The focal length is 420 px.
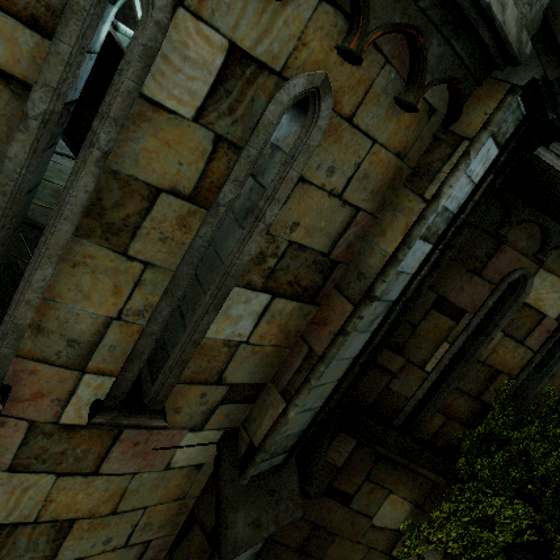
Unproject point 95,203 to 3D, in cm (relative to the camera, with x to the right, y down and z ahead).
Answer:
(-99, -42, 228)

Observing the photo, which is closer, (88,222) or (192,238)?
(88,222)

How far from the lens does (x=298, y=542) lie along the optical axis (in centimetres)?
598

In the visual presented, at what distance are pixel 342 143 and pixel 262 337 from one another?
1.61 m

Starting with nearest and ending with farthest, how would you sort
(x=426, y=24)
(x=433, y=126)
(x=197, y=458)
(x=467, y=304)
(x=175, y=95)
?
(x=175, y=95) < (x=426, y=24) < (x=433, y=126) < (x=197, y=458) < (x=467, y=304)

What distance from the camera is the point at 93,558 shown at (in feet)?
12.4

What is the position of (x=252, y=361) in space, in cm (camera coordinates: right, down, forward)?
(-21, 63, 347)

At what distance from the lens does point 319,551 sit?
6.03m

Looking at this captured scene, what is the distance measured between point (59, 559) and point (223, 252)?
280cm

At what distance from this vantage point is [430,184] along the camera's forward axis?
299 centimetres

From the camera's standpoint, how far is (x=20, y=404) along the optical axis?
9.13ft

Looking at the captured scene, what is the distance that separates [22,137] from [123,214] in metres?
0.59

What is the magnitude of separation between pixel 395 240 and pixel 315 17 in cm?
164

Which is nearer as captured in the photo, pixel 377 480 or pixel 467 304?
pixel 467 304

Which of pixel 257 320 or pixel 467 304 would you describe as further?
pixel 467 304

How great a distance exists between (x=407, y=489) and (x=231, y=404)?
347cm

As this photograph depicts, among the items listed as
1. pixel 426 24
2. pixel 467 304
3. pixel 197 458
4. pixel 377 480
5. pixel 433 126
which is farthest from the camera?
pixel 377 480

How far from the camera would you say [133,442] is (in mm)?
3302

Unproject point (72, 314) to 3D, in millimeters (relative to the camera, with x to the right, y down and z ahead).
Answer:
(-1217, 185, 2568)

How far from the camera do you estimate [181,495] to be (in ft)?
13.1

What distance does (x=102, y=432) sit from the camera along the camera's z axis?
10.3 feet

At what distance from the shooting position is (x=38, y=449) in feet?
9.83

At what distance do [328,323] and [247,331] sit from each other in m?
0.67
